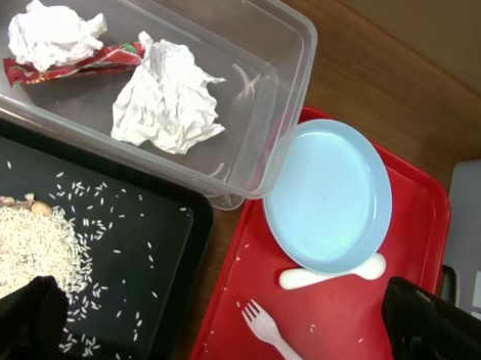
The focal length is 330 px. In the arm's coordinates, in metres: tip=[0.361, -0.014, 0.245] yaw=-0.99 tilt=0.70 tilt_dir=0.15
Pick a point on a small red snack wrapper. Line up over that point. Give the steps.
Small red snack wrapper: pixel (116, 58)
Where the gripper would land: (138, 249)
Error right in the image: about -0.033 m
Error up in the image: about 0.184 m
Image right, in the arm's axes = (cos(yaw), sin(yaw)) = (cos(-0.99), sin(-0.99)) = (0.549, -0.836)
Image up, in the arm's axes = (-sin(yaw), cos(yaw)) = (0.836, 0.549)
Move = error right * image right + error up * image up = -0.033 * (0.549, -0.836) + 0.184 * (0.836, 0.549) = (0.136, 0.129) m
New position = tip + move = (0.361, -0.014) + (0.136, 0.129) = (0.497, 0.115) m
Distance to move = sqrt(0.136^2 + 0.129^2) = 0.187 m
Already lined up (within 0.02 m)? 0.187 >= 0.02, so no
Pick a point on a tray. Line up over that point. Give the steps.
Tray: pixel (328, 313)
Where the gripper would land: (138, 249)
Error right in the image: about 0.223 m
Error up in the image: about -0.077 m
Image right, in the arm's axes = (cos(yaw), sin(yaw)) = (cos(-0.99), sin(-0.99)) = (0.549, -0.836)
Image up, in the arm's axes = (-sin(yaw), cos(yaw)) = (0.836, 0.549)
Move = error right * image right + error up * image up = 0.223 * (0.549, -0.836) + (-0.077) * (0.836, 0.549) = (0.058, -0.229) m
New position = tip + move = (0.361, -0.014) + (0.058, -0.229) = (0.419, -0.243) m
Distance to move = sqrt(0.058^2 + (-0.229)^2) = 0.236 m
Already lined up (within 0.02 m)? 0.236 >= 0.02, so no
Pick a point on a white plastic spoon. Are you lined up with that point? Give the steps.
White plastic spoon: pixel (298, 277)
Where the gripper would land: (138, 249)
Error right in the image: about 0.179 m
Error up in the image: about -0.032 m
Image right, in the arm's axes = (cos(yaw), sin(yaw)) = (cos(-0.99), sin(-0.99)) = (0.549, -0.836)
Image up, in the arm's axes = (-sin(yaw), cos(yaw)) = (0.836, 0.549)
Move = error right * image right + error up * image up = 0.179 * (0.549, -0.836) + (-0.032) * (0.836, 0.549) = (0.072, -0.167) m
New position = tip + move = (0.361, -0.014) + (0.072, -0.167) = (0.433, -0.181) m
Distance to move = sqrt(0.072^2 + (-0.167)^2) = 0.182 m
Lined up (within 0.02 m)? 0.182 >= 0.02, so no
